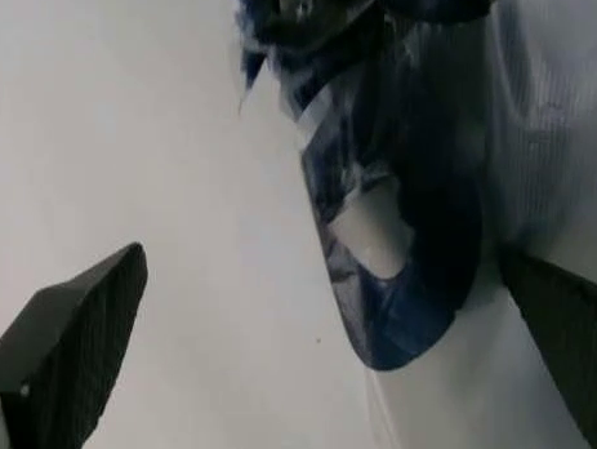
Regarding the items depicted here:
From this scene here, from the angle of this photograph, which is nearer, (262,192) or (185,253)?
(262,192)

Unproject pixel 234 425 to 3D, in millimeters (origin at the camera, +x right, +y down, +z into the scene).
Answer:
(-52, 121, 329)

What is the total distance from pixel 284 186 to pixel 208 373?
16.7 cm

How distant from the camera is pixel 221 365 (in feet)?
0.992

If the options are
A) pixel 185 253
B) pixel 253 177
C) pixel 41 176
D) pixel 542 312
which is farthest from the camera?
pixel 41 176

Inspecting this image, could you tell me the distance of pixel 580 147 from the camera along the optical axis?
0.106m

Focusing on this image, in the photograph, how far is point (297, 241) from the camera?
0.211 m

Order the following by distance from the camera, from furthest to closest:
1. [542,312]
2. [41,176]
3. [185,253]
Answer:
[41,176] > [185,253] > [542,312]

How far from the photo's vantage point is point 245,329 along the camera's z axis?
0.876 feet

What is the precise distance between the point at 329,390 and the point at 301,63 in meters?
0.165

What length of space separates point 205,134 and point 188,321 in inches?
5.04

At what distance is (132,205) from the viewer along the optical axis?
28.4 centimetres

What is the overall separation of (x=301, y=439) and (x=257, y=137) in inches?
6.49

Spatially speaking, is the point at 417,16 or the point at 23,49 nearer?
the point at 417,16

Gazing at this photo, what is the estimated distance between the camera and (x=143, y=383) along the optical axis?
1.315ft

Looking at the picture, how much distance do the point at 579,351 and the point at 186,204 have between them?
8.06 inches

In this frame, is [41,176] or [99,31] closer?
[99,31]

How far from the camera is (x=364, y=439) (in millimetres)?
243

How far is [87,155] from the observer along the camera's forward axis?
0.956ft

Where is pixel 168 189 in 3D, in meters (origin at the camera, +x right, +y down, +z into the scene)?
(-0.080, -0.016, 0.254)

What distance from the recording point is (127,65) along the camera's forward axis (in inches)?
9.05

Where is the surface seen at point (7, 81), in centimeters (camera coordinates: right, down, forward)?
(-22.4, -8.2, 31.1)
